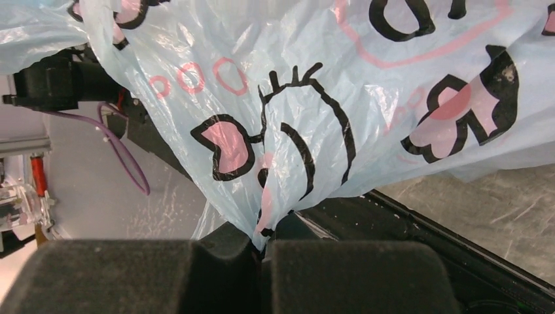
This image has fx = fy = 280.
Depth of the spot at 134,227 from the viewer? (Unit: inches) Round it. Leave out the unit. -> 22
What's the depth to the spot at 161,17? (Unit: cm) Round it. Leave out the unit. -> 9
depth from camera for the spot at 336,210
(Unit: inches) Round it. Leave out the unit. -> 12
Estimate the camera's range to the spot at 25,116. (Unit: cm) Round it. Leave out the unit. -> 68
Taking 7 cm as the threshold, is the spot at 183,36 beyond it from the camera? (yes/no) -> Yes
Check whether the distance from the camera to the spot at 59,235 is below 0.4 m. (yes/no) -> No
